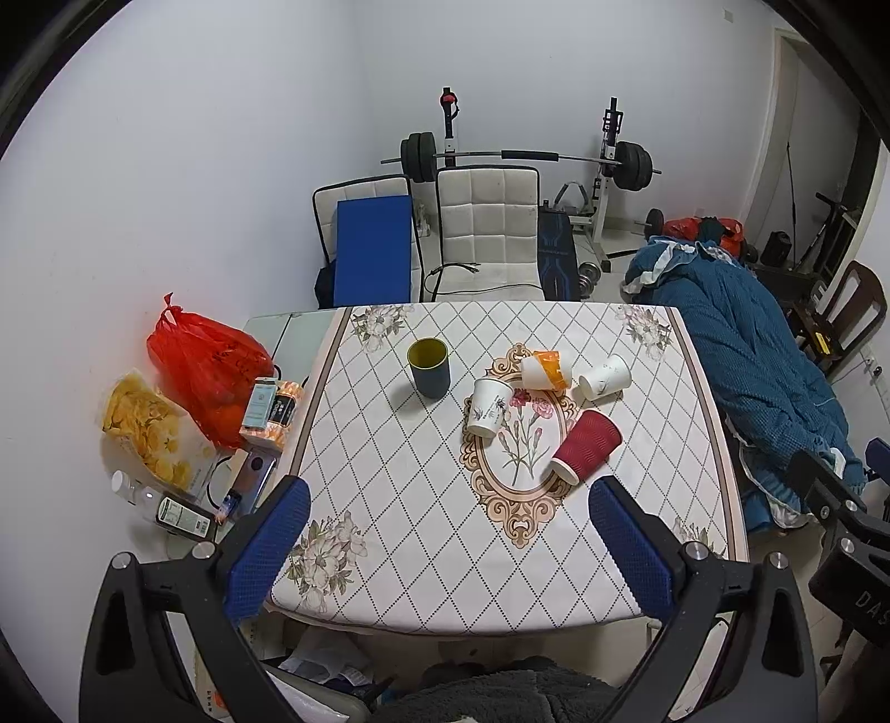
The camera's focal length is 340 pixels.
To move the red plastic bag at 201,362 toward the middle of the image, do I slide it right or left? right
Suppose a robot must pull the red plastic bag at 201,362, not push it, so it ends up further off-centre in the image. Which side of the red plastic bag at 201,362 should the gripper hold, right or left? left
